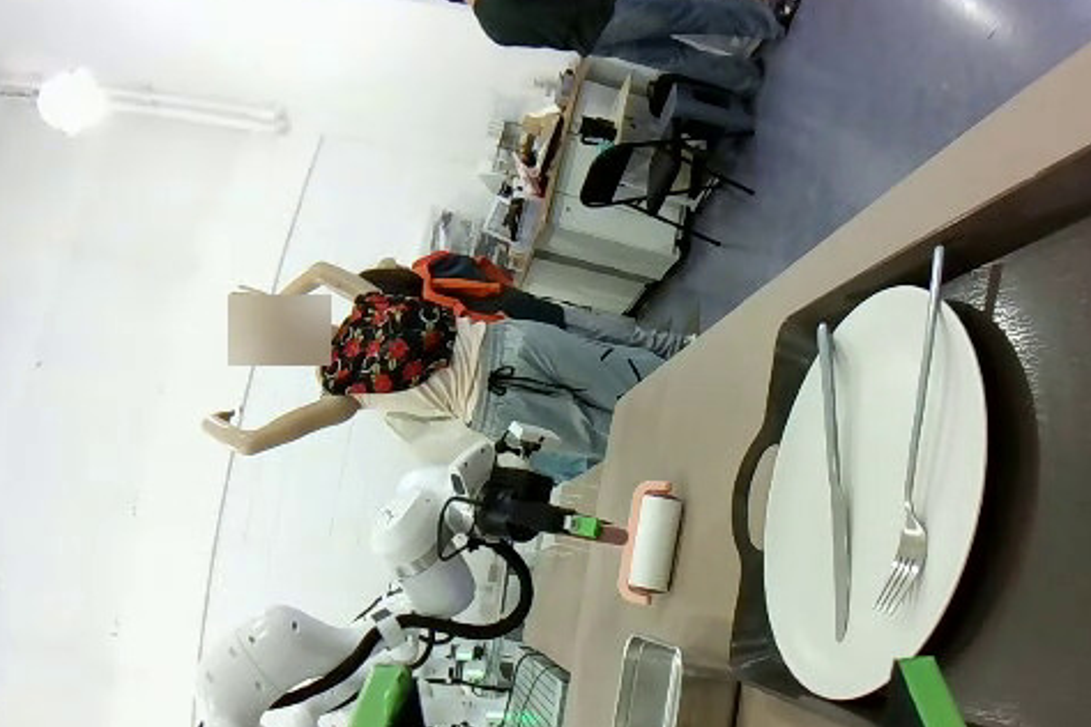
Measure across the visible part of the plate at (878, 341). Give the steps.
True span ≈ 25.0 cm
Opposite edges: (842, 697), (910, 289)
Apparent span = √((910 − 842)² + (697 − 289)²) = 414 px
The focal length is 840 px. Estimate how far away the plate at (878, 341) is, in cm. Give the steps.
Depth = focal length × true span ÷ apparent span = 840 × 25.0 ÷ 414 = 50.7 cm
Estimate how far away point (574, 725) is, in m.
1.195
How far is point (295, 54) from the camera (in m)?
3.528
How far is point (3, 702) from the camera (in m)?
3.300
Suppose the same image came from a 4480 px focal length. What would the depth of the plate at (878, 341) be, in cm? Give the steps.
Depth = focal length × true span ÷ apparent span = 4480 × 25.0 ÷ 414 = 270.5 cm
